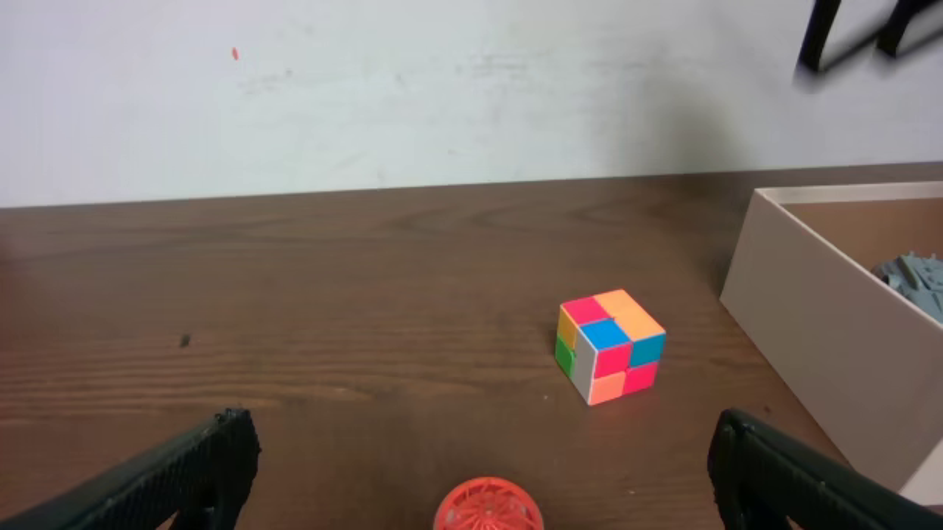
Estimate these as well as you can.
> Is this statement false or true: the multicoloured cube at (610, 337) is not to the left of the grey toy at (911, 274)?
False.
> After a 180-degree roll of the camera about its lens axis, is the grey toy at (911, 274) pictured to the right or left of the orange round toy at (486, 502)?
Left.
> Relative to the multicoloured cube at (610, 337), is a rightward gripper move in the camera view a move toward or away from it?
Toward.
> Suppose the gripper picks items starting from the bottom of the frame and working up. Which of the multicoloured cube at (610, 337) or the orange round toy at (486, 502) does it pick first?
The orange round toy.
